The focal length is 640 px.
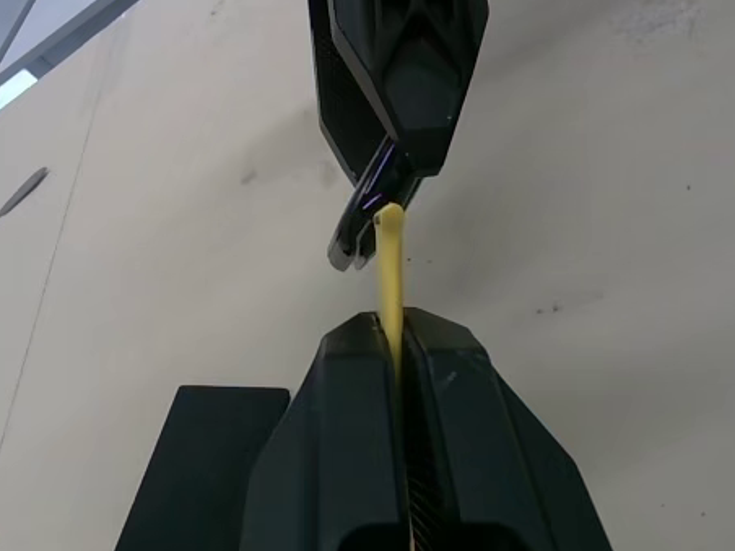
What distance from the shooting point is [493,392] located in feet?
0.238

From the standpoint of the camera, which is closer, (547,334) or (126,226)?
(547,334)

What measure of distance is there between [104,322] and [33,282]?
11.0 centimetres

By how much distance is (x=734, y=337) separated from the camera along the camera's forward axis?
0.154 m

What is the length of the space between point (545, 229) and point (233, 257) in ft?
0.463

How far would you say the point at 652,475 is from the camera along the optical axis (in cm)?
14.6

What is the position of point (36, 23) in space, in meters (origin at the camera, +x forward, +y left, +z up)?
(0.976, 0.525, 0.398)

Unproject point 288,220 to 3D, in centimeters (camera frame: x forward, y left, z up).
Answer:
(27.6, 3.5, 2.4)

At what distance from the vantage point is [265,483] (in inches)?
2.56

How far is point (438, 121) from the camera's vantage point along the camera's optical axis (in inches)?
4.29

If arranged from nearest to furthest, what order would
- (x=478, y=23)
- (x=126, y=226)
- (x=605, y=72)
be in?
(x=478, y=23), (x=605, y=72), (x=126, y=226)

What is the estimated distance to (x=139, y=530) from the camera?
8.36 inches

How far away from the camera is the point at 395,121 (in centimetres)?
10.8

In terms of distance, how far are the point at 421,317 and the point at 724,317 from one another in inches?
4.05

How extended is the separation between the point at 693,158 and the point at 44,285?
1.140 ft

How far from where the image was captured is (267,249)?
273 mm

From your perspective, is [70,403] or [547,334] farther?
[70,403]

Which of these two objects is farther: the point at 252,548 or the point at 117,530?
the point at 117,530

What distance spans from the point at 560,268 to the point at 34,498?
0.229 metres

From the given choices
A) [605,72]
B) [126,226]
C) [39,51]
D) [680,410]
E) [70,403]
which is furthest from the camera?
[39,51]

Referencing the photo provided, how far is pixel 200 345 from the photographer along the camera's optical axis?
0.852 feet

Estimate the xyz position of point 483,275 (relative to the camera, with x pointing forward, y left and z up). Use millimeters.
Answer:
(204, -36, 0)

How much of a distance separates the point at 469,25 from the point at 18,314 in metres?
0.352
